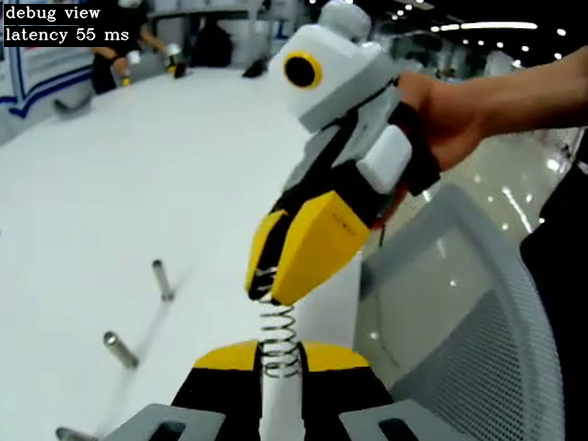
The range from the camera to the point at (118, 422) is 6 inches.
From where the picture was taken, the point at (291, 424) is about 8 inches away.
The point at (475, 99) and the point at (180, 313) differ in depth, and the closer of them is the point at (475, 99).
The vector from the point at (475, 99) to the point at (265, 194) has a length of 14 inches.
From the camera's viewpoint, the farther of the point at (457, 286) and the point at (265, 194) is the point at (265, 194).
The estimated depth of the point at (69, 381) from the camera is 6 inches.
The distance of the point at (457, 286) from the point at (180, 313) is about 11 inches.
